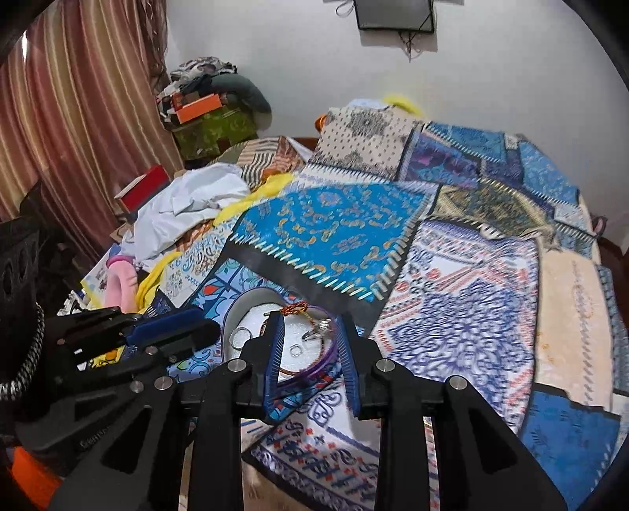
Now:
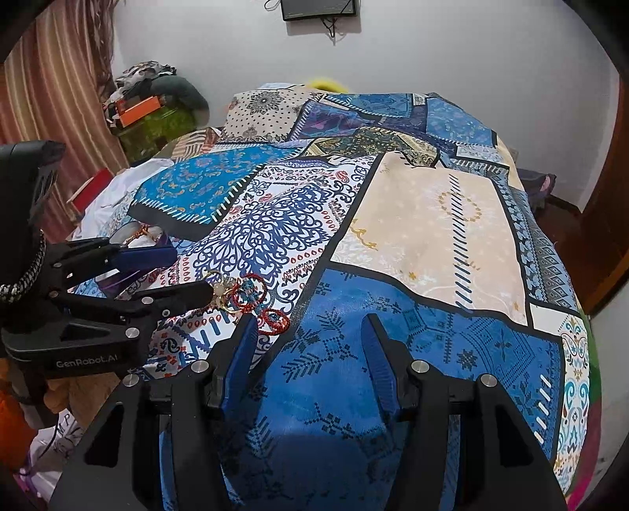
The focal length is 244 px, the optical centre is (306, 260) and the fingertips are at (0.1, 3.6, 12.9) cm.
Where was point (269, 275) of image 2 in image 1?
[500, 402]
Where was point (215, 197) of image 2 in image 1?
[369, 261]
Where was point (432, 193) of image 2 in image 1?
[568, 289]
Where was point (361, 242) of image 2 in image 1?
[548, 359]
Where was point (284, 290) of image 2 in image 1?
[511, 415]
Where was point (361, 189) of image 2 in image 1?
[539, 293]
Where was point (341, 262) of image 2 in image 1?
[541, 383]
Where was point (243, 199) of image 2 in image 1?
[407, 272]
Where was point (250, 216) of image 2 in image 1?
[466, 328]
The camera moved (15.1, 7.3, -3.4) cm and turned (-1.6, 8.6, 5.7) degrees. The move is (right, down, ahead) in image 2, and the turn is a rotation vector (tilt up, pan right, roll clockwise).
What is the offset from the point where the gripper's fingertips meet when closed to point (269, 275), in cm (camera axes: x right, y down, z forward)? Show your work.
Match in image 1: (500, 402)
Lens distortion: too large to triangulate
Depth by eye ≈ 16.1 cm
Right of the camera = (x − centre x) × depth ÷ focal length = (269 − 306) × 16.1 ÷ 244 = -2.4 cm
Down from the camera = (y − centre y) × depth ÷ focal length = (275 − 260) × 16.1 ÷ 244 = 1.0 cm
Offset = (right, down, depth) − fingertips = (-2.4, 1.0, 16.1) − (0.1, 3.6, 12.9) = (-2.5, -2.6, 3.2) cm
Would closing now pinch that exact spot? no
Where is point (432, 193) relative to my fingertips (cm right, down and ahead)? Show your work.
Match in image 1: (568, 289)
Lens distortion: too large to triangulate
Depth by eye ≈ 24.0 cm
Right of the camera ≈ 14.2 cm
Down from the camera ≈ -7.5 cm
Offset = (right, down, depth) − fingertips = (14.2, -7.5, 24.0) − (0.1, 3.6, 12.9) = (14.1, -11.1, 11.1) cm
Would closing now pinch that exact spot? no
